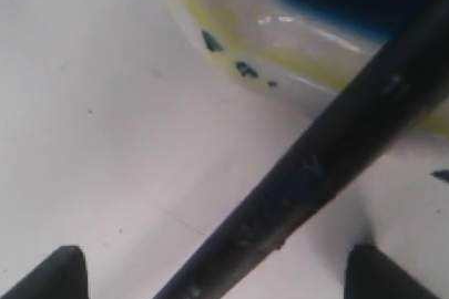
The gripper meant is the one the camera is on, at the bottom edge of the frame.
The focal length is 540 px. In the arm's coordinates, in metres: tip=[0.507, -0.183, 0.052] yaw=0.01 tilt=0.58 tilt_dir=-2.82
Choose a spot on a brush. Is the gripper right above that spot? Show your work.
Brush: pixel (345, 135)
Spot straight below the gripper: (217, 284)
Error right in the image ≈ 0.021 m
Error up in the image ≈ 0.043 m
Image right, in the arm's axes = (cos(yaw), sin(yaw)) = (cos(0.01), sin(0.01)) = (1.000, 0.010)
Image up, in the arm's axes = (-sin(yaw), cos(yaw)) = (-0.010, 1.000)
Move = error right · image right + error up · image up = 0.021 · (1.000, 0.010) + 0.043 · (-0.010, 1.000) = (0.021, 0.043) m
Target = tip + move = (0.507, -0.183) + (0.021, 0.043) = (0.528, -0.140) m
Length of the move = √(0.021² + 0.043²) = 0.048 m
Lined up (within 0.02 m)? 0.048 ≥ 0.02, so no
